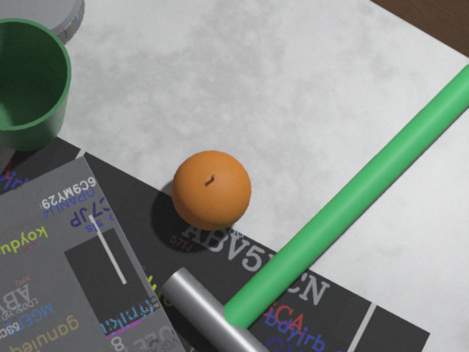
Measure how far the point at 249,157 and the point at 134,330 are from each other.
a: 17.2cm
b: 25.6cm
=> a
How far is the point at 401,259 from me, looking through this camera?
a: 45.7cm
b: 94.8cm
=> b
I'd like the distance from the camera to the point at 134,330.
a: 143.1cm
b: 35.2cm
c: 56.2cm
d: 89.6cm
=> d
